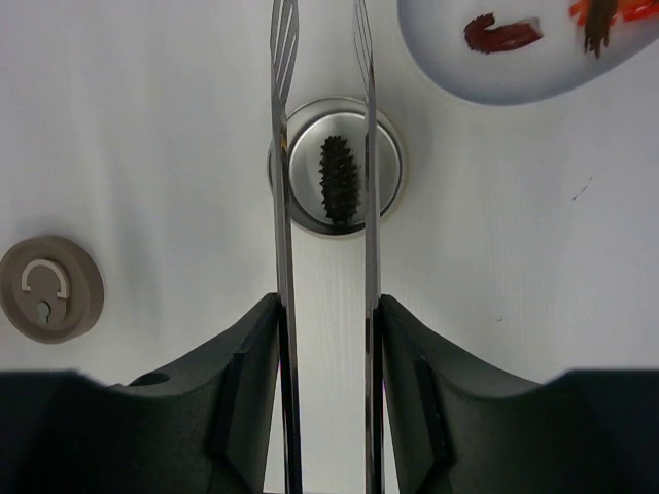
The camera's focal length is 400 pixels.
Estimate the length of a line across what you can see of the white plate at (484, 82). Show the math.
True size ~ 15.9 cm
Edge pixels: (411, 53), (636, 53)
Size in the image = 636 - 411 = 225 px
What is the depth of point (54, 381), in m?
0.035
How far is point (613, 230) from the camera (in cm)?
33.5
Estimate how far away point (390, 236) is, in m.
0.367
